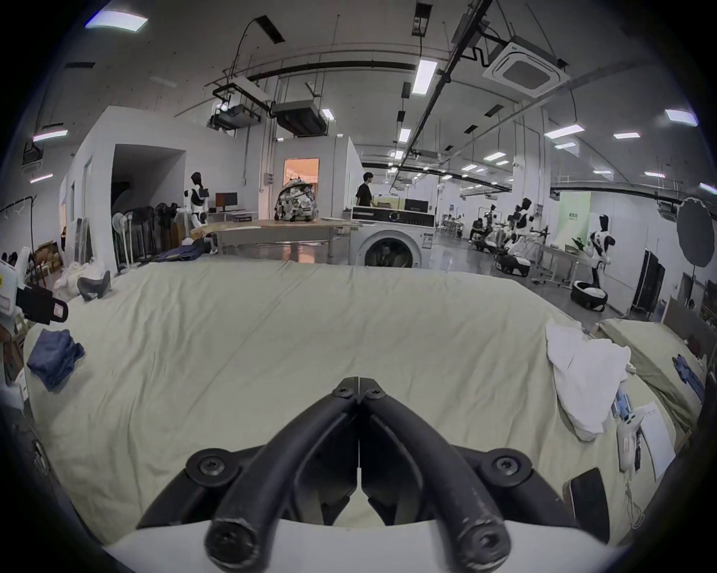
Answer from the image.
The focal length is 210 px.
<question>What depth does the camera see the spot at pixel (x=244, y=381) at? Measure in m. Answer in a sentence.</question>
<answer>Seen from the camera, the spot at pixel (x=244, y=381) lies at a depth of 0.295 metres.</answer>
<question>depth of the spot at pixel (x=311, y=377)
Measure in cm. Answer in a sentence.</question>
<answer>The camera is separated from the spot at pixel (x=311, y=377) by 32.6 centimetres.</answer>
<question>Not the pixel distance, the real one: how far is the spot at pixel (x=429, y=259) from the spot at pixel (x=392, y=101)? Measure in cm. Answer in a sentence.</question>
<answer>Measured point to point, the spot at pixel (x=429, y=259) and the spot at pixel (x=392, y=101) are 754.2 centimetres apart.</answer>
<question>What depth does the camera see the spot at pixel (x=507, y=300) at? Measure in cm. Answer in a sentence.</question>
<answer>The spot at pixel (x=507, y=300) is at a depth of 66.7 centimetres.</answer>
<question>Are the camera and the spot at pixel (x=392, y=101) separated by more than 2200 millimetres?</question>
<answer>yes</answer>
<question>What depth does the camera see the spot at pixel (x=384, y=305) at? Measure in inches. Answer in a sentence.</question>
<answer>From where the picture was taken, the spot at pixel (x=384, y=305) is about 23.0 inches away.</answer>
